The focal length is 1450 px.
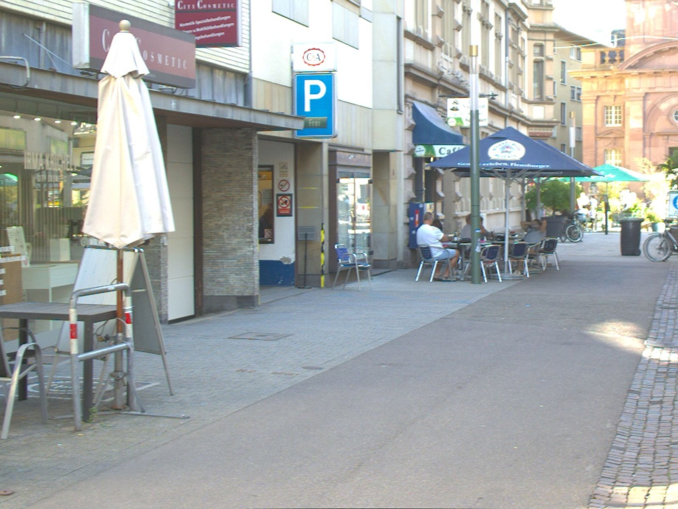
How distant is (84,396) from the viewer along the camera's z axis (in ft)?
37.4

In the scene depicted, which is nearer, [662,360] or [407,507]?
[407,507]

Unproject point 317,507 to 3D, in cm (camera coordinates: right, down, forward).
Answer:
(-11, 131, 759)

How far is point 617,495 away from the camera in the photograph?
8039 mm

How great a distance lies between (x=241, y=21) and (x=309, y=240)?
8.65 metres

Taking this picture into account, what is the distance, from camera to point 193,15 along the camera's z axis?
17.5 meters

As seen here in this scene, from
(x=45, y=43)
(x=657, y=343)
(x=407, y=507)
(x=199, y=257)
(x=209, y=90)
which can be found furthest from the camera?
(x=199, y=257)

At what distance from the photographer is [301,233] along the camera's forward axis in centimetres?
2565

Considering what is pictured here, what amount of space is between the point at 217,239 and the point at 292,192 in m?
4.88

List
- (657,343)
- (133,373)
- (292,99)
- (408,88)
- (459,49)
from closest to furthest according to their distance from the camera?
(133,373) → (657,343) → (292,99) → (408,88) → (459,49)

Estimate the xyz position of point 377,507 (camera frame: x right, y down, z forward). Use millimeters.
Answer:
(202, 1315, 7618)

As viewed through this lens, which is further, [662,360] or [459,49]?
[459,49]

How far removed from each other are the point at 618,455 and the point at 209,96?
424 inches

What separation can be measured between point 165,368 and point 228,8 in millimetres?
5784

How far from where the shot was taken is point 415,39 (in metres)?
32.6

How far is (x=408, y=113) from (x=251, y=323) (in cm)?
1217

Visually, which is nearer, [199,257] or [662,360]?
[662,360]

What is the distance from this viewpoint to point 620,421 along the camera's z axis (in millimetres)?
10756

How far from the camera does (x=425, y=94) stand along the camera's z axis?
33138mm

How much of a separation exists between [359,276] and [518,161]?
381 centimetres

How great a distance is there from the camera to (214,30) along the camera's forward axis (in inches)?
687

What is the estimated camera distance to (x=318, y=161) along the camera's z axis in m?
25.5

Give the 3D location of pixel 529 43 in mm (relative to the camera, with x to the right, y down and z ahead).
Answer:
(7088, -7771, 53815)
